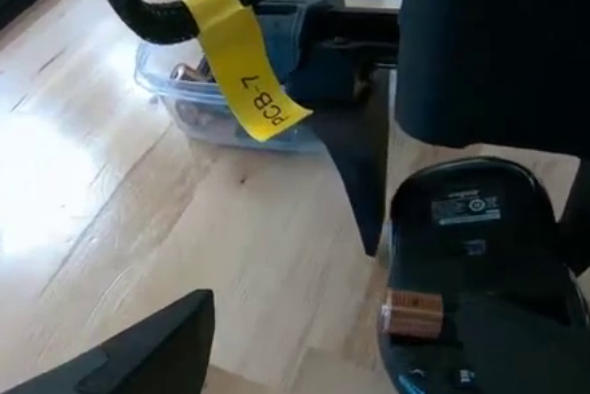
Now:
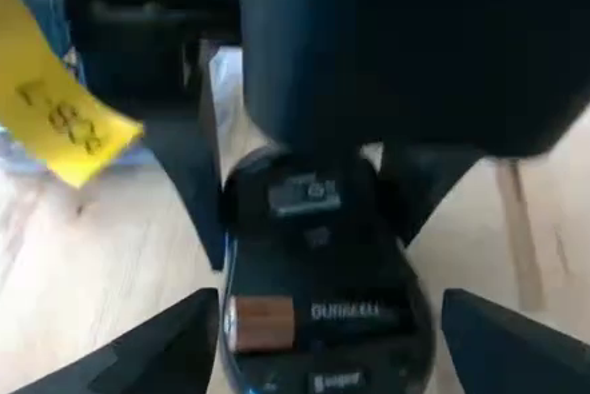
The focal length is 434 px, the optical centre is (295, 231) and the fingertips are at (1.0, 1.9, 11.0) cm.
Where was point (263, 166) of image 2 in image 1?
[430, 180]
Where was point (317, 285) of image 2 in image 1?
[468, 288]
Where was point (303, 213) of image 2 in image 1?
[463, 223]
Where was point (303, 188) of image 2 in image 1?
[465, 202]
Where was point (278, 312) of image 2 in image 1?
[428, 306]
